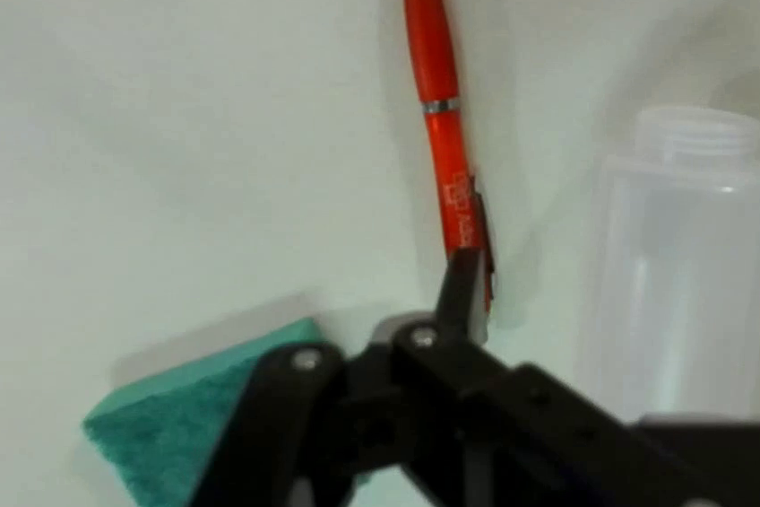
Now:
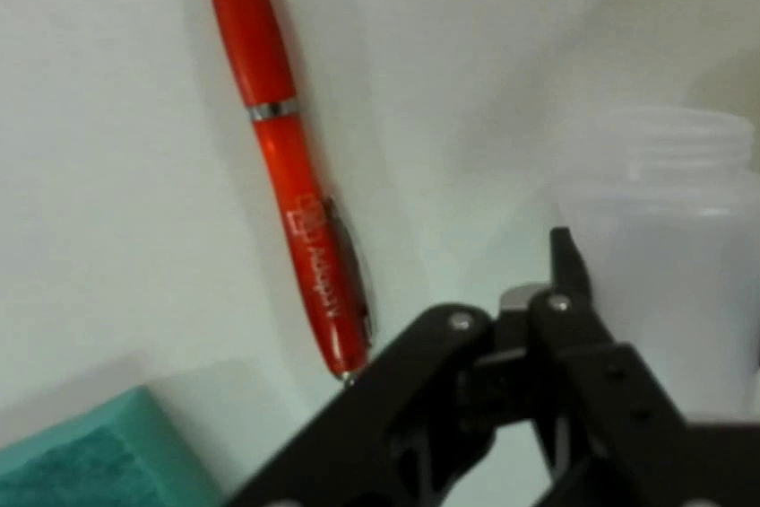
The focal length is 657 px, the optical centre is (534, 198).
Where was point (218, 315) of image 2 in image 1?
[374, 264]
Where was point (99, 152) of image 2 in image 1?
[301, 130]
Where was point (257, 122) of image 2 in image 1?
[429, 114]
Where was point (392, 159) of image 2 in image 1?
[522, 149]
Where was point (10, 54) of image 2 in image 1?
[245, 52]
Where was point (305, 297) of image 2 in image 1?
[449, 253]
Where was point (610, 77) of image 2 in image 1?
[700, 94]
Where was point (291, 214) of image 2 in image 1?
[447, 187]
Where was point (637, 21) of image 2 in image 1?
[725, 51]
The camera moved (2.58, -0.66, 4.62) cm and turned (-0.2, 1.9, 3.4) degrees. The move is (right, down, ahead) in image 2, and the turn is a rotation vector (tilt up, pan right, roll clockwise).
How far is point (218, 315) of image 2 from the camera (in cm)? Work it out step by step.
Same point in image 1: (374, 264)
Lens distortion: small
Corrected for the turn = (374, 264) rotated by (0.2, -1.9, -3.4) degrees = (355, 272)
Parallax in x = 355 − 218 = 137 px
Pixels from centre = 355 − 534 = -179 px
Depth = (focal length × move right − pixels from centre × move ahead) ÷ parallax = (657 × 2.58 − (-179) × 4.62) ÷ 137 = (1695.06 − (-826.98)) ÷ 137 = 2522.04 ÷ 137 = 18.4 cm
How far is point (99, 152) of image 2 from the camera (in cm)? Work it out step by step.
Same point in image 1: (301, 130)
Lens distortion: small
Corrected for the turn = (301, 130) rotated by (0.2, -1.9, -3.4) degrees = (272, 142)
Parallax in x = 272 − 99 = 173 px
Pixels from centre = 272 − 534 = -262 px
Depth = (focal length × move right − pixels from centre × move ahead) ÷ parallax = (657 × 2.58 − (-262) × 4.62) ÷ 173 = (1695.06 − (-1210.44)) ÷ 173 = 2905.5 ÷ 173 = 16.8 cm
